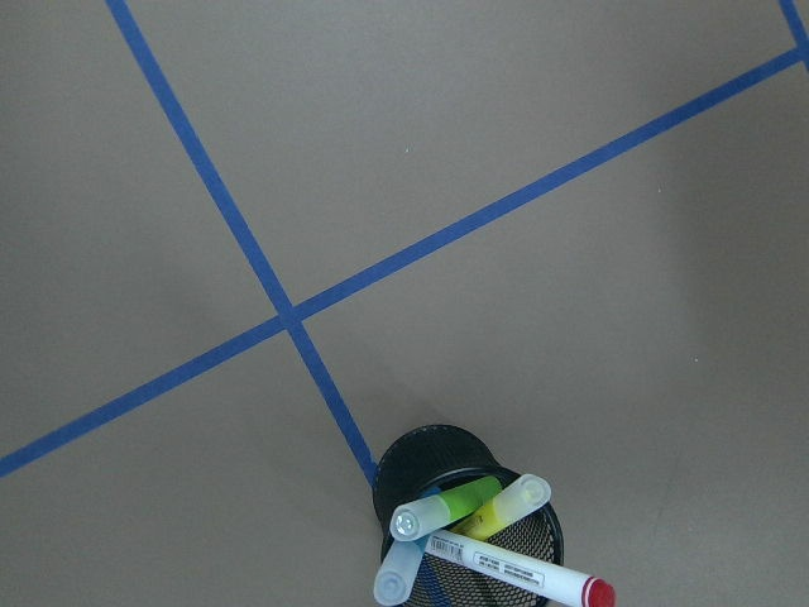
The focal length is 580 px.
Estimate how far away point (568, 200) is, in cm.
38.0
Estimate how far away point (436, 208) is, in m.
0.37
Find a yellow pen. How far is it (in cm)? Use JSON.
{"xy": [526, 493], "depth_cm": 26.3}
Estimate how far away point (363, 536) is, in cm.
37.0
